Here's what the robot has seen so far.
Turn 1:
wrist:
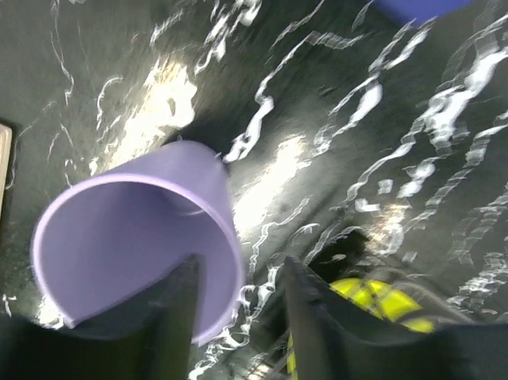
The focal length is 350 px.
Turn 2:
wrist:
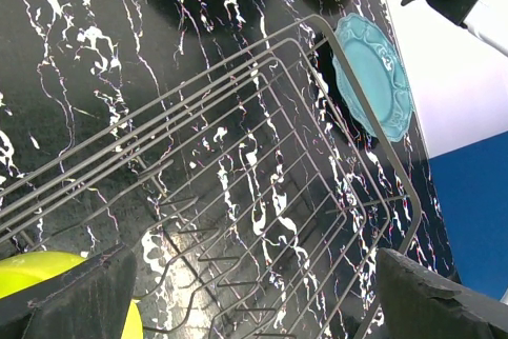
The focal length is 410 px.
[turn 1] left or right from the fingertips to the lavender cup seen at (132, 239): left
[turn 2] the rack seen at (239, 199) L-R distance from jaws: left: 2.4cm
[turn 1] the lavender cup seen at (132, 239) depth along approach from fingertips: 4.3cm
